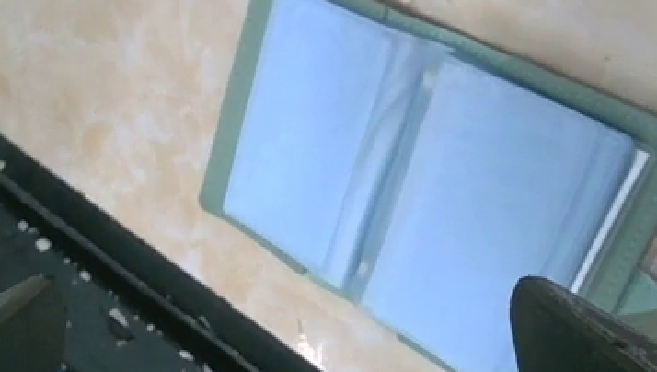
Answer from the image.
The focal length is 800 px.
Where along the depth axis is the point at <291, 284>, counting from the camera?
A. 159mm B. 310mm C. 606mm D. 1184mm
B.
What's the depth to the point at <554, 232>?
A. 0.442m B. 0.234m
B.
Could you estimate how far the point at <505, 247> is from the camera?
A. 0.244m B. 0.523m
A.
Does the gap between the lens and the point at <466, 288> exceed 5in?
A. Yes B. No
A.
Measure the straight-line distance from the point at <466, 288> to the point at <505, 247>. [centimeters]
1.9cm
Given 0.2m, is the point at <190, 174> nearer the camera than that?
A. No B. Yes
A.
